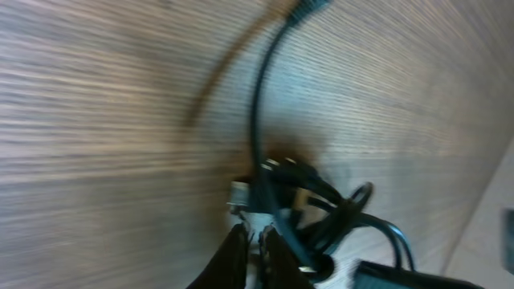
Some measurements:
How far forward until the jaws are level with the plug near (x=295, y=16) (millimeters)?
Around 86 mm forward.
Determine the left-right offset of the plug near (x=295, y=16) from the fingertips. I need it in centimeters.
From here, 2.1 cm right.
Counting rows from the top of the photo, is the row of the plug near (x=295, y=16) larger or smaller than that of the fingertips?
The row number is smaller for the plug near (x=295, y=16).
